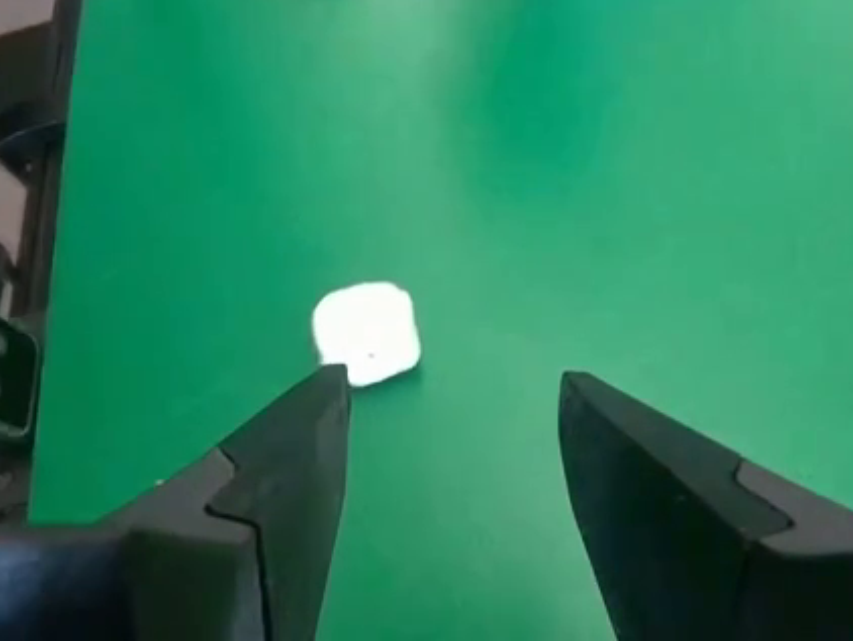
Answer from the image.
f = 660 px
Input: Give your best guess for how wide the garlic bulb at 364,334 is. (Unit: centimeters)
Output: 3.3
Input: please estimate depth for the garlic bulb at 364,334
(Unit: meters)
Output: 0.213
